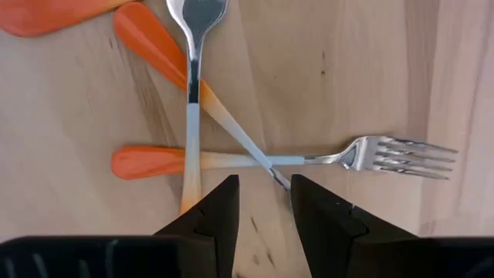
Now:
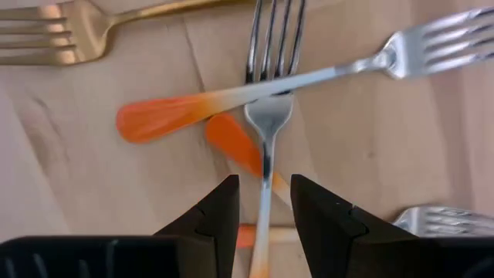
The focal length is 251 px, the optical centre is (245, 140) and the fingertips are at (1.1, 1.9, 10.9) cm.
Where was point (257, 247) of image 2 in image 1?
[187, 174]
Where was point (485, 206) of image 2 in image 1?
[437, 135]
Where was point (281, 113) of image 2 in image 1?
[214, 10]
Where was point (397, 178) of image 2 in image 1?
[351, 103]
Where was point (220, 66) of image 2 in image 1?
out of view
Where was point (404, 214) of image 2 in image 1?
[354, 143]
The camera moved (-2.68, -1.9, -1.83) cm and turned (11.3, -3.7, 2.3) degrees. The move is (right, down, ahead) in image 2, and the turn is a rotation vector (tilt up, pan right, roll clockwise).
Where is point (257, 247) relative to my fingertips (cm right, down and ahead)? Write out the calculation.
Match in image 1: (187, 174)
Lens distortion: small
With the camera's turn undone = (187, 174) rotated by (-11.3, 3.7, -2.3) degrees = (204, 228)
Parallax in x = 204 − 257 = -53 px
Pixels from centre = 204 − 245 = -41 px
Depth = (focal length × move right − pixels from centre × move ahead) / parallax = (251 × (-2.68) − (-41) × (-1.83)) / (-53) = (-672.68 − 75.03) / (-53) = -747.71 / (-53) = 14.1 cm
Right of the camera = (x − centre x) × depth / focal length = (257 − 245) × 14.1 / 251 = 0.7 cm
Down from the camera = (y − centre y) × depth / focal length = (247 − 140) × 14.1 / 251 = 6.0 cm
Offset = (right, down, depth) − fingertips = (0.7, 6.0, 14.1) − (1.1, 1.9, 10.9) = (-0.4, 4.1, 3.2) cm
Between the fingers? no
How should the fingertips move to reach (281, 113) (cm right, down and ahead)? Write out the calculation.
Match in image 1: (214, 10)
Lens distortion: small
With the camera's turn undone = (214, 10) rotated by (-11.3, 3.7, -2.3) degrees = (228, 69)
Parallax in x = 228 − 281 = -53 px
Pixels from centre = 228 − 245 = -17 px
Depth = (focal length × move right − pixels from centre × move ahead) / parallax = (251 × (-2.68) − (-17) × (-1.83)) / (-53) = (-672.68 − 31.11) / (-53) = -703.79 / (-53) = 13.3 cm
Right of the camera = (x − centre x) × depth / focal length = (281 − 245) × 13.3 / 251 = 1.9 cm
Down from the camera = (y − centre y) × depth / focal length = (113 − 140) × 13.3 / 251 = -1.4 cm
Offset = (right, down, depth) − fingertips = (1.9, -1.4, 13.3) − (1.1, 1.9, 10.9) = (0.8, -3.3, 2.4) cm
Between the fingers? no
